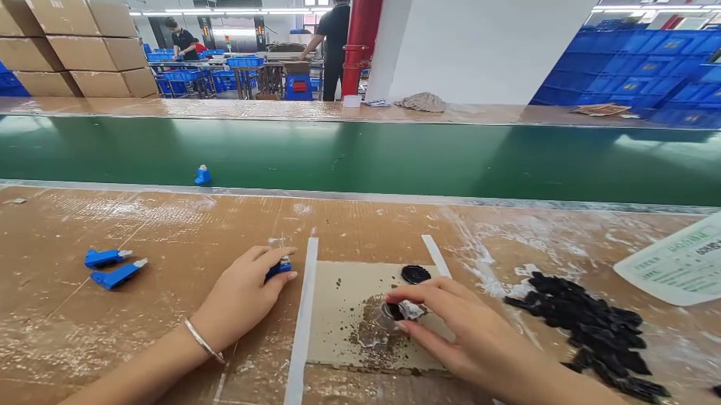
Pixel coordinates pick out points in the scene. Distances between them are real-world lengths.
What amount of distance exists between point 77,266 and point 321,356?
363 mm

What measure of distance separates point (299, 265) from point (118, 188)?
0.461 meters

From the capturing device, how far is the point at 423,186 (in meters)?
1.849

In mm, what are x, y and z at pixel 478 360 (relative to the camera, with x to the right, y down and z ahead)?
(80, 149, 210)

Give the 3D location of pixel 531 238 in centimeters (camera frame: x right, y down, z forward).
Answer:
(26.2, 7.3, 47.0)

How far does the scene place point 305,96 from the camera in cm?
303.7

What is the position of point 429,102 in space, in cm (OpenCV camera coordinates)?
(29.3, -58.5, 115.9)

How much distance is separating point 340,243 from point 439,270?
14.0 centimetres

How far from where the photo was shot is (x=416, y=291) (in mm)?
233

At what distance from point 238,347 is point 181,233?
0.761 ft

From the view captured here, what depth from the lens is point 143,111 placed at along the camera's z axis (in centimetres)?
86.8

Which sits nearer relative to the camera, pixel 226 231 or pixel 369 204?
pixel 226 231

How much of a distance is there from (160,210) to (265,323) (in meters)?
0.323

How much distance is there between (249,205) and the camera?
1.413 ft

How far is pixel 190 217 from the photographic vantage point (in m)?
0.384

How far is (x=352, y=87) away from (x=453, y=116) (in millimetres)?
924

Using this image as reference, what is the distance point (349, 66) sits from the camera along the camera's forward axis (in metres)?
1.652

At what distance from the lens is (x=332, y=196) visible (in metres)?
0.499

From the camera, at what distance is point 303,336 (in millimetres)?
264
